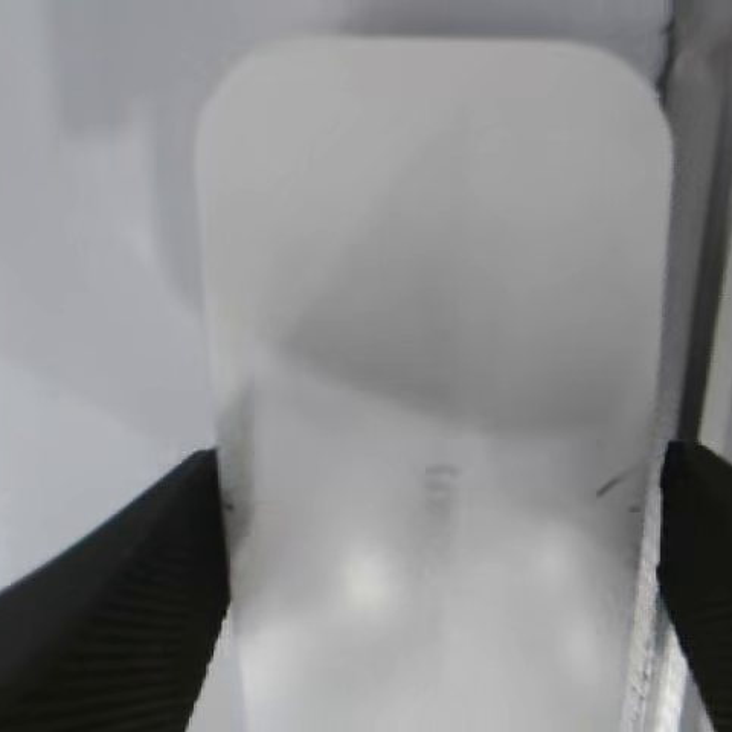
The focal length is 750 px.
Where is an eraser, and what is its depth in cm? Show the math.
Pixel: (436, 337)
Edges: (218, 384), (658, 384)
Apparent size = 658 - 218 = 440 px
Real size ~ 6.1 cm
Distance from the camera = focal length * real size / apparent size = 750 * 6.1 / 440 = 10.4 cm
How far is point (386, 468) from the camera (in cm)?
10.7
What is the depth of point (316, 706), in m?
0.12
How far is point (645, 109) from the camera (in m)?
0.10
